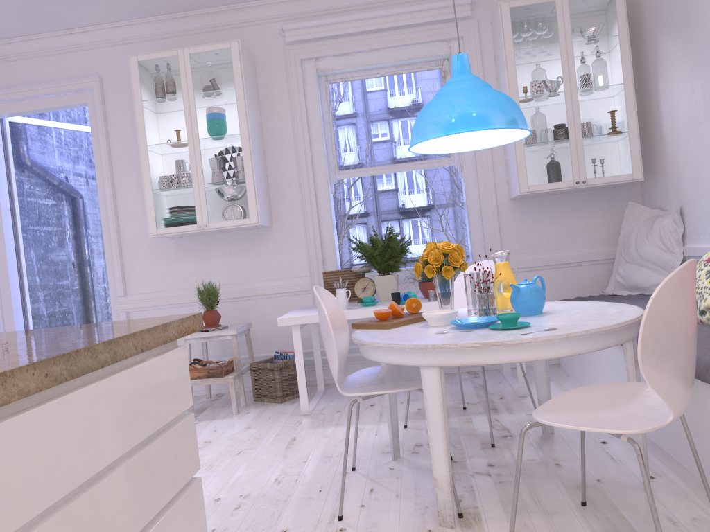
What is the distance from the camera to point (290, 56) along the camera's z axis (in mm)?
4676

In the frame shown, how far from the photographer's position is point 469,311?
2.69 m

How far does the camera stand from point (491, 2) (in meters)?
4.53

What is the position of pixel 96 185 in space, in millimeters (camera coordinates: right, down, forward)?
(-2481, -774, 5890)

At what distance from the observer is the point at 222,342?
4.79m

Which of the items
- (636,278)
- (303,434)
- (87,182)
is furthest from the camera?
(87,182)

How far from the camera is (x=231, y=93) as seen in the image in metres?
4.33

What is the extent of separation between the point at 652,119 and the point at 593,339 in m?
2.77

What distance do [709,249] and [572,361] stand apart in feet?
3.49

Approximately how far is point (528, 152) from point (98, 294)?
4.10 meters

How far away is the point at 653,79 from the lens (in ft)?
13.3

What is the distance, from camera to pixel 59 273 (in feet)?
18.0

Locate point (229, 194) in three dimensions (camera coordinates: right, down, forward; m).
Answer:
(-0.89, -0.50, 4.35)

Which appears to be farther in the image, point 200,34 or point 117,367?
point 200,34

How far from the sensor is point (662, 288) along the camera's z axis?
58.8 inches

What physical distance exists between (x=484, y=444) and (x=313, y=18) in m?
3.37

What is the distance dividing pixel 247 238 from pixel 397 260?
4.28 feet

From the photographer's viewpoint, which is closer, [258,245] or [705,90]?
[705,90]

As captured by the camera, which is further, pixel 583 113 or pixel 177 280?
pixel 177 280

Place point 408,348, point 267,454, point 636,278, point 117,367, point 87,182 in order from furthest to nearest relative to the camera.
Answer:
point 87,182, point 636,278, point 267,454, point 408,348, point 117,367

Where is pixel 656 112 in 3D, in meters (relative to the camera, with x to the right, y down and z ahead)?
(2.00, -1.02, 4.07)

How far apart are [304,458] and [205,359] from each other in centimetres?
186

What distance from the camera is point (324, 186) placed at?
15.5ft
